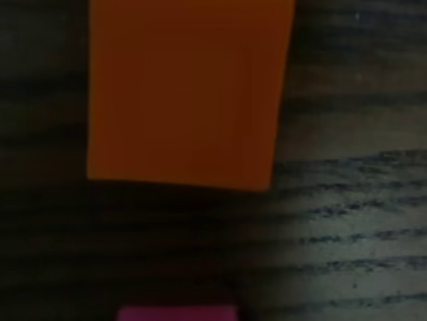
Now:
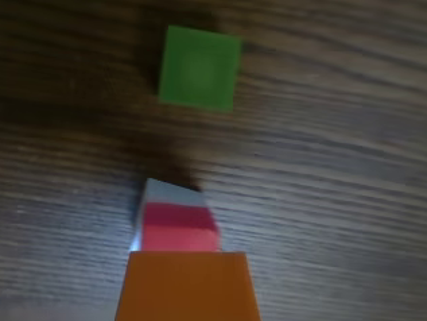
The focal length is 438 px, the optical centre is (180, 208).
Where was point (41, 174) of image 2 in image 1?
out of view
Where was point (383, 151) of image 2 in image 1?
out of view
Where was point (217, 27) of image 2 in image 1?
out of view
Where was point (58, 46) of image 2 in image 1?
out of view
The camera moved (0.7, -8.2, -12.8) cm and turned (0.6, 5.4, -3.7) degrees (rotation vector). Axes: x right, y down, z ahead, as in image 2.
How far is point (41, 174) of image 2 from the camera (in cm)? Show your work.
Match in image 1: out of view, so can't triangulate
Depth by eye: about 18.4 cm
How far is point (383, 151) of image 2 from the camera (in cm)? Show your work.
Match in image 1: out of view, so can't triangulate
Depth by eye: about 19.3 cm
